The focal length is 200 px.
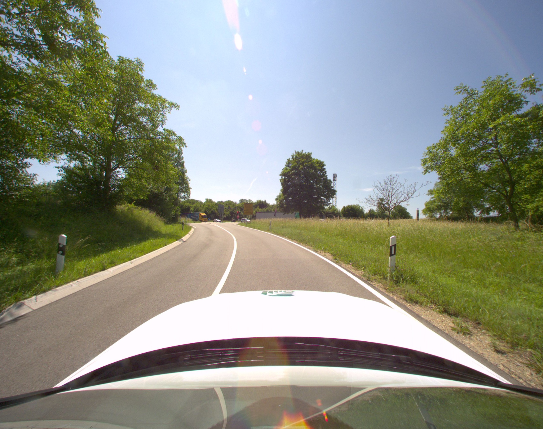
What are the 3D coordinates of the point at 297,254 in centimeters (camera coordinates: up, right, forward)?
(-155, 85, 781)

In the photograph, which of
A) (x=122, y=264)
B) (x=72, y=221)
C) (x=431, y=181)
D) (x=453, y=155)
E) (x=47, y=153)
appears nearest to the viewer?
(x=122, y=264)

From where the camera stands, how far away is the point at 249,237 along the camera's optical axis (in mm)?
14087

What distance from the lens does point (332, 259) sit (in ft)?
22.4

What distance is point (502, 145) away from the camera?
975cm

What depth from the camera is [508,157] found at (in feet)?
36.6

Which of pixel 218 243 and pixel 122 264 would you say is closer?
pixel 122 264

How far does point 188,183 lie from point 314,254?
142ft

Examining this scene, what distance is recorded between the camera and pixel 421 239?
693 centimetres

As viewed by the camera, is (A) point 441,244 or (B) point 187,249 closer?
(A) point 441,244

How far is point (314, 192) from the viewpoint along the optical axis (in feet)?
124

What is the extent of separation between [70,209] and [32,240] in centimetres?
502

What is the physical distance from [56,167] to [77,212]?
8.30ft

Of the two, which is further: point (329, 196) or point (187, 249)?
point (329, 196)

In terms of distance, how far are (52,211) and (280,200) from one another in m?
31.2

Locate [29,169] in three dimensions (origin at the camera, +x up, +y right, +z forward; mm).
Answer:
(1459, -8265, 6831)

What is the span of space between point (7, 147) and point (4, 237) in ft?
9.82

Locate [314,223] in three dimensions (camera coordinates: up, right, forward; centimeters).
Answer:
(-93, 347, 1814)

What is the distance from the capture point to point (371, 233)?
1092 centimetres

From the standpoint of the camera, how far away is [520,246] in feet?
16.8

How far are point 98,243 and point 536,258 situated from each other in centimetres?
1537

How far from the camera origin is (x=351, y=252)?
7949mm

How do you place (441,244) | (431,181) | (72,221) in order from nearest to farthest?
(441,244) → (72,221) → (431,181)
